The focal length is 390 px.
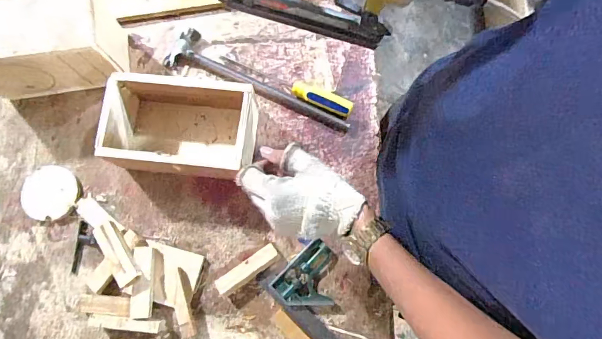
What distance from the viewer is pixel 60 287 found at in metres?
0.554

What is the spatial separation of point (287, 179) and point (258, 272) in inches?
7.62

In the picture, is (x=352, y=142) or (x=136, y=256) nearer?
(x=136, y=256)

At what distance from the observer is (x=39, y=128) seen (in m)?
0.601

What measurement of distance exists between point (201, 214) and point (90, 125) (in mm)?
224

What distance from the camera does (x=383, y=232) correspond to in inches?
15.88

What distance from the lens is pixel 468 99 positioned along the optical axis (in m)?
0.334

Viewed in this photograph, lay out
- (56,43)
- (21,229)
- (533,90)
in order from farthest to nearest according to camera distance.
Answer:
(21,229)
(56,43)
(533,90)

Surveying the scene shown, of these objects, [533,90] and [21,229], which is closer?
[533,90]

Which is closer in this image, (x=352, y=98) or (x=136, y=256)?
(x=136, y=256)

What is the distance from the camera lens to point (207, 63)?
2.006ft

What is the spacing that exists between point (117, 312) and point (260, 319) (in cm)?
19.2

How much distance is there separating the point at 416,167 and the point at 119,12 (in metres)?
0.530

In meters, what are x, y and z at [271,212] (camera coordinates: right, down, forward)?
(-0.031, 0.046, 0.420)

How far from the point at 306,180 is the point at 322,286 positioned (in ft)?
0.687

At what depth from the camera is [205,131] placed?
1.949ft

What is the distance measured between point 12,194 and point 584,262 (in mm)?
681

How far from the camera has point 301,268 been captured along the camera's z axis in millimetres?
557

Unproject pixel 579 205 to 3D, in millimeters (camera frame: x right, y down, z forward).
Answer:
(161, 21, 226)

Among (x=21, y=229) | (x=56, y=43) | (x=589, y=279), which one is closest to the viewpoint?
(x=589, y=279)

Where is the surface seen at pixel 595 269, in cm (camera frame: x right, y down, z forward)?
(16.0, 5.5, 21.4)

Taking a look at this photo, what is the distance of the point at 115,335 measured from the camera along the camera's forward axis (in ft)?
1.778

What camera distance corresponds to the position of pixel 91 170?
0.590m
